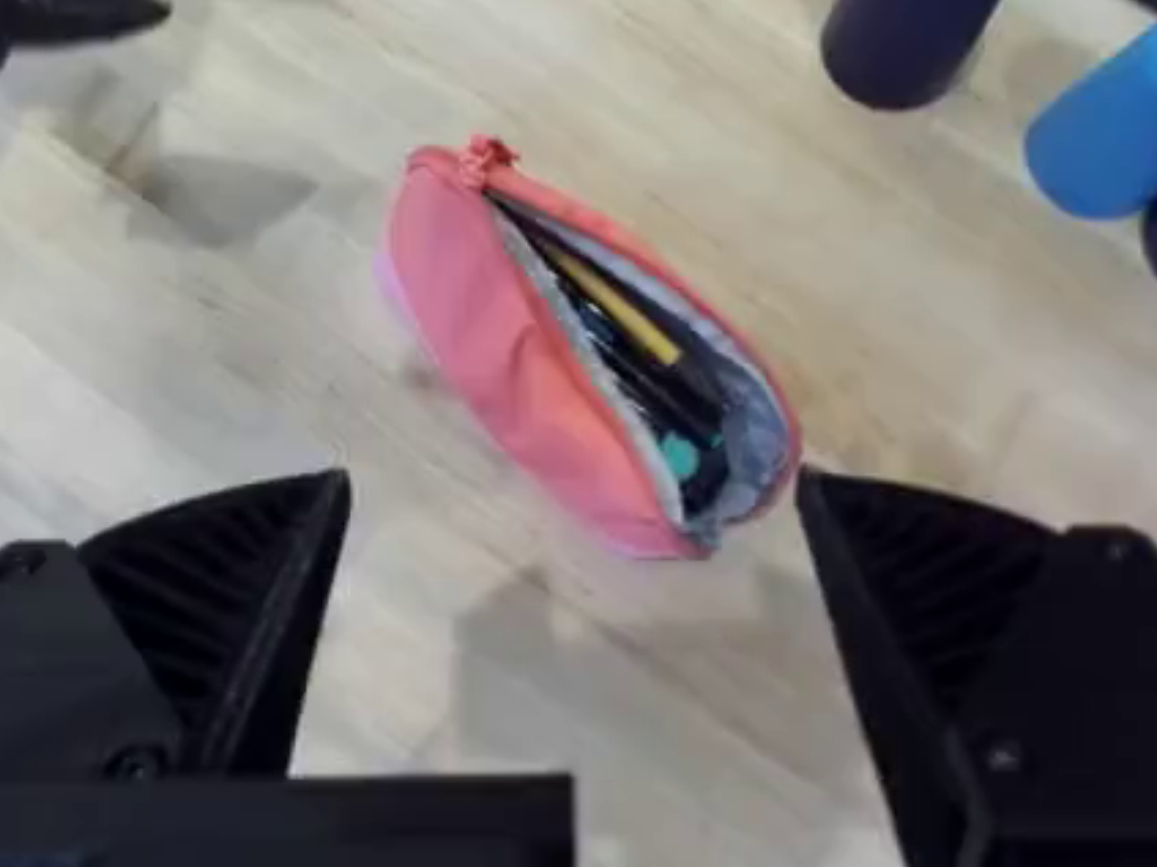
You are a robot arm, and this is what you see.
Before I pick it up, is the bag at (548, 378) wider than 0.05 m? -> yes
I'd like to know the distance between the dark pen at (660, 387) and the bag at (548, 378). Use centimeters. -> 6.3 cm
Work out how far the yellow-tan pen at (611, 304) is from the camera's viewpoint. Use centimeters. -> 46.2 cm
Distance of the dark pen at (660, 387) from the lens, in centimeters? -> 47.1 cm
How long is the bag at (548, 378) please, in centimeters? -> 22.3 cm
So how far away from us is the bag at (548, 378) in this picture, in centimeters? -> 43.5 cm
